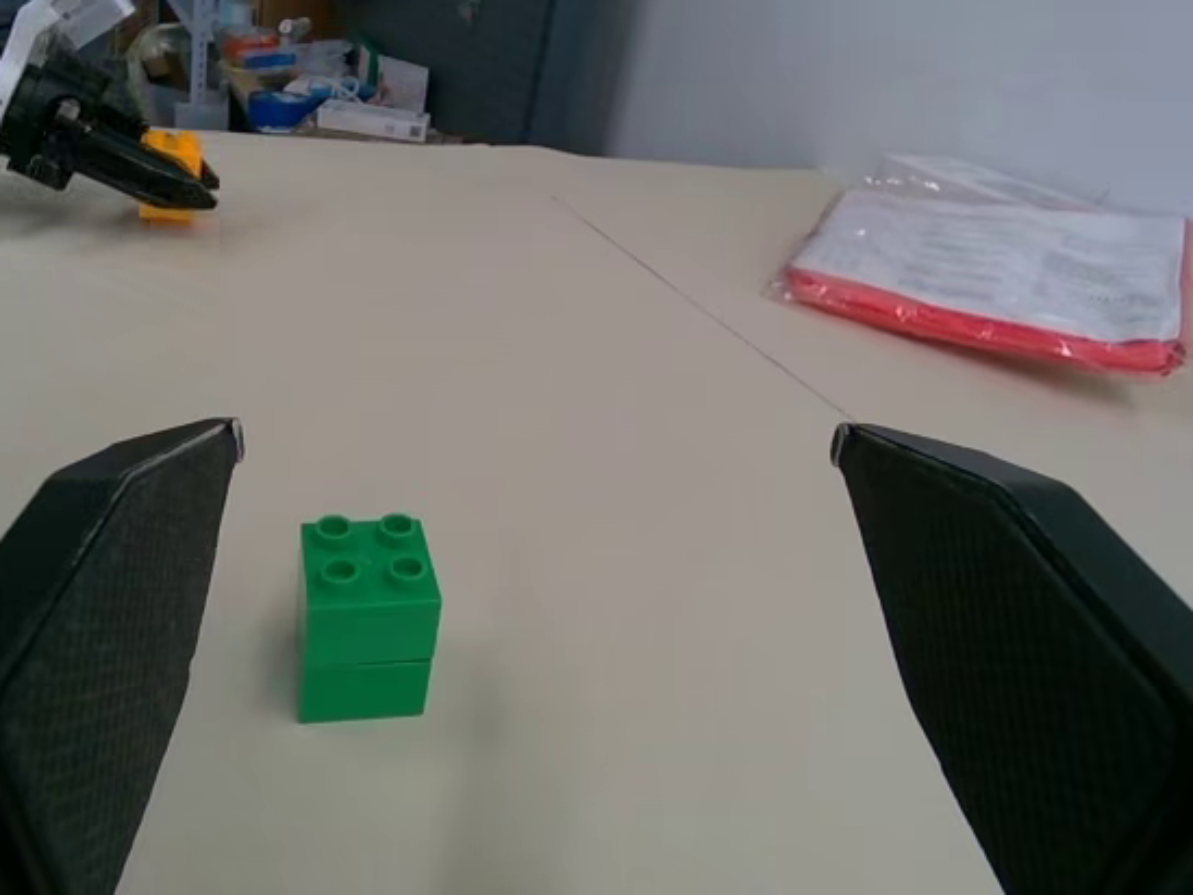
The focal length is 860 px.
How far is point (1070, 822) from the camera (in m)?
0.063
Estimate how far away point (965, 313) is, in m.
0.496
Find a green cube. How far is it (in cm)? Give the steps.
Pixel: (370, 589)
Edges: (370, 522), (370, 663)
Apparent size = 663 - 522 = 141 px
Actual size ≈ 3.5 cm
Distance from the camera = focal length × actual size / apparent size = 860 × 3.5 / 141 = 21.3 cm
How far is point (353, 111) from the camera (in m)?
1.385
